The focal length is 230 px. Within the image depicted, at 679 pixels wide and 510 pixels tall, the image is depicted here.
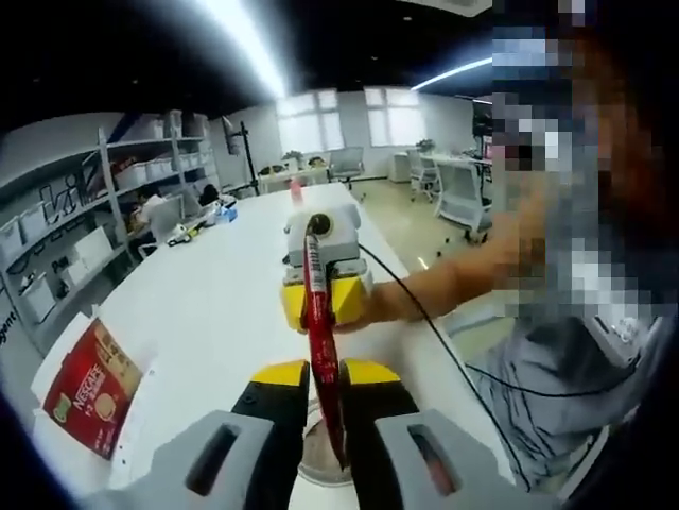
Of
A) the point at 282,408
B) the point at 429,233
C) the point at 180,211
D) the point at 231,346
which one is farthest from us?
the point at 429,233

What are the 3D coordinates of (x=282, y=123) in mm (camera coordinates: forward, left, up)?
(4176, 1105, 2895)

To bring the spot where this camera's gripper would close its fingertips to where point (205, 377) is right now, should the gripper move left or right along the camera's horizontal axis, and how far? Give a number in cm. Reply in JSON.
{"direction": "left", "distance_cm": 23.2}

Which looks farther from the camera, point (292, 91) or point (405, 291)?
point (292, 91)

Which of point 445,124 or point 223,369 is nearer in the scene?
point 223,369

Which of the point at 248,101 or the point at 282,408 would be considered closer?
the point at 282,408

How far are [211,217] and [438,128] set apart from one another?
513.2cm

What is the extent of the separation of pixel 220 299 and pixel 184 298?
14.4cm

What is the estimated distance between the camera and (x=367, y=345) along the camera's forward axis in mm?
362

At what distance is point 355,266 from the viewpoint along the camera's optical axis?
211 mm

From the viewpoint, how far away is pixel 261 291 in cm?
54.2

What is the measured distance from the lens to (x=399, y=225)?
8.671 ft

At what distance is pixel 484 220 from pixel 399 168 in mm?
3234

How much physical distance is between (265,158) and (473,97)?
5.25 meters

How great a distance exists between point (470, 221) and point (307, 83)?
4187 mm

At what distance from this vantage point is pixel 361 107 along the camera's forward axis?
4.05m

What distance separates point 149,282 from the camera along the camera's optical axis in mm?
661

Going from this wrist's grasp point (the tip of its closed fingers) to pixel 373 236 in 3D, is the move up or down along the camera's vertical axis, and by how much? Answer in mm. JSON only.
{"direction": "up", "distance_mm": 119}

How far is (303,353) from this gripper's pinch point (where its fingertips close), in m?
0.27

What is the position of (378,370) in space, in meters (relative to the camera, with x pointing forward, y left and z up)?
(0.092, -0.021, -0.052)

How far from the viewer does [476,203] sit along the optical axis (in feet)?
4.72

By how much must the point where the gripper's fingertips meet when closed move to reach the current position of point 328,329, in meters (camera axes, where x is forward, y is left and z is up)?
(-0.010, 0.000, 0.012)

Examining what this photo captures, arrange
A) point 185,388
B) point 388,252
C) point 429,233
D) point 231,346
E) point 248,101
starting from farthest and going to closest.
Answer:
point 248,101 → point 429,233 → point 388,252 → point 231,346 → point 185,388

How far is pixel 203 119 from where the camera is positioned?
329.8 centimetres

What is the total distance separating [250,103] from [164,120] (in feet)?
7.52

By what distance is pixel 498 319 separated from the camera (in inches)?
17.17

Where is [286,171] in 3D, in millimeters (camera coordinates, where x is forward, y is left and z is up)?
(3135, 696, 1274)
